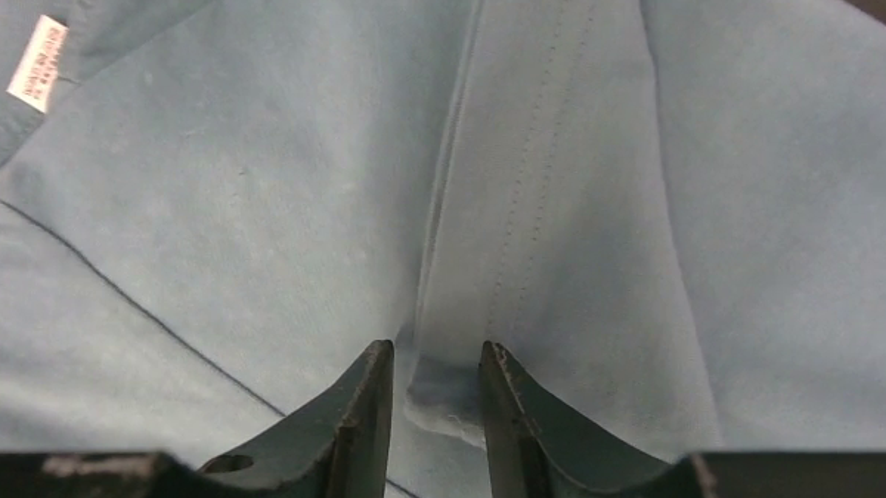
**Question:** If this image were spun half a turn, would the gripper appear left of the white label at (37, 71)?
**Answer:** yes

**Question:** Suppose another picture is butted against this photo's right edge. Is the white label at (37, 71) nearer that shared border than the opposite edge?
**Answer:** no

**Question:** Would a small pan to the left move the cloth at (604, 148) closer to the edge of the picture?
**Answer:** yes

